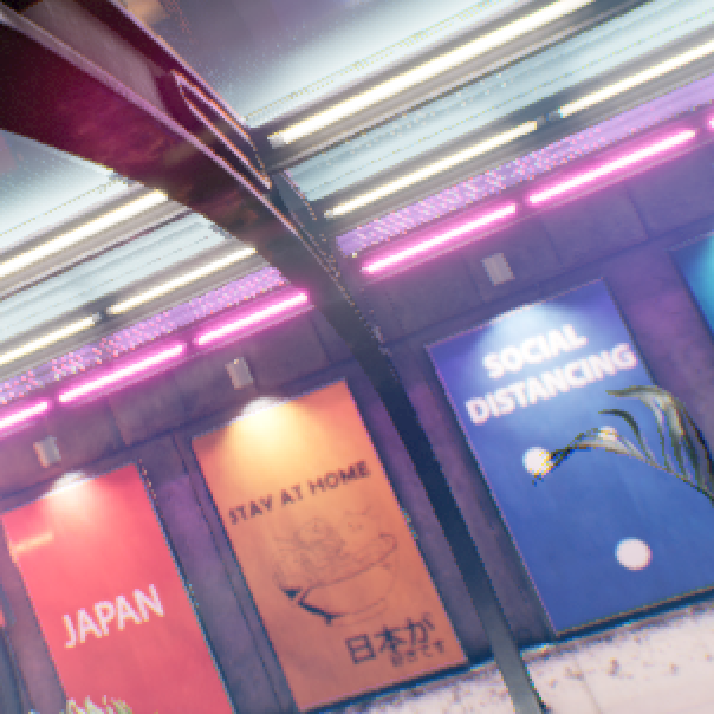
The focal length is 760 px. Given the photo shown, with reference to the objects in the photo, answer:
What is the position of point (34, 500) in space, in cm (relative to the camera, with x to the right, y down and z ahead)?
(-538, 236, 1223)

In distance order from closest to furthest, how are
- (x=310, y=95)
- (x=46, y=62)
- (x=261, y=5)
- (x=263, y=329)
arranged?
(x=46, y=62) → (x=263, y=329) → (x=261, y=5) → (x=310, y=95)

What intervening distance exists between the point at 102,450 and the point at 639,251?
8.64 m

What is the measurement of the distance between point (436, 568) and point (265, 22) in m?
12.6

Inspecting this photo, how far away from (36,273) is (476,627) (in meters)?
9.38

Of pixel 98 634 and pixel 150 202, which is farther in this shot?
pixel 98 634

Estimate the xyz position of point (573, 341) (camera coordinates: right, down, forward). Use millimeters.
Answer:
(2912, -323, 11640)

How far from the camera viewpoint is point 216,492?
12.1 meters

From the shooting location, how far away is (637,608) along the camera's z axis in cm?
1223

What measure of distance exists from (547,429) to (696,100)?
5.05 metres

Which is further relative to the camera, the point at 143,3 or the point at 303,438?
the point at 143,3

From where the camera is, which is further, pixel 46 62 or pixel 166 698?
pixel 166 698

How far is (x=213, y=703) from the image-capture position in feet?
41.0

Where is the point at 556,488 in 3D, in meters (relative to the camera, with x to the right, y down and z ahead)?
(2.65, 1.73, 11.91)

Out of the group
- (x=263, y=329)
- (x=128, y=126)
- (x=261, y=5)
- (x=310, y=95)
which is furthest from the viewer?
(x=310, y=95)

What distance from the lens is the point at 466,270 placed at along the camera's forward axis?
1171 cm

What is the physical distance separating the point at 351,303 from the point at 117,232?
9.91 feet

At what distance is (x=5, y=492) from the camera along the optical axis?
40.5 feet

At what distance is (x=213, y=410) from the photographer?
1205 cm

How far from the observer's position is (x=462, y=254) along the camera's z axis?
38.1 feet

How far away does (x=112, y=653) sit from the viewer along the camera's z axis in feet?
41.0

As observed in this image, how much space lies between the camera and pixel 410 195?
7.66 meters

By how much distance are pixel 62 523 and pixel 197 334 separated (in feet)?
13.6
